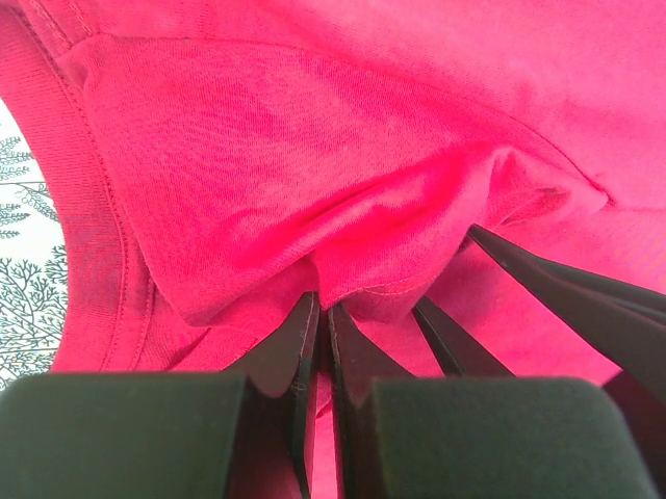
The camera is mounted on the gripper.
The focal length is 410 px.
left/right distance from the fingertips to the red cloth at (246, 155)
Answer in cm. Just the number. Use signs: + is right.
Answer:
-2.5
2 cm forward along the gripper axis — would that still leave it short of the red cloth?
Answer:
yep
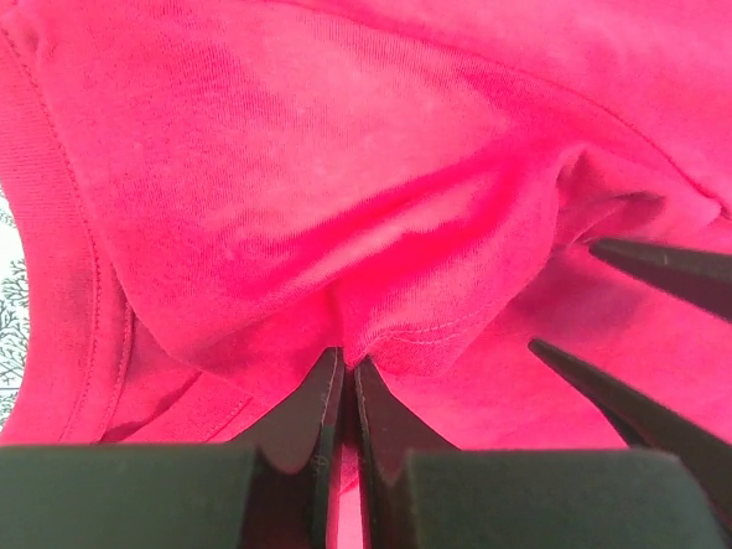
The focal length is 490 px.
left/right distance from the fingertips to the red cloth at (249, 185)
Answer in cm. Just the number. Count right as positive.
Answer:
-2.7
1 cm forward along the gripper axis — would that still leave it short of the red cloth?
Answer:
yep
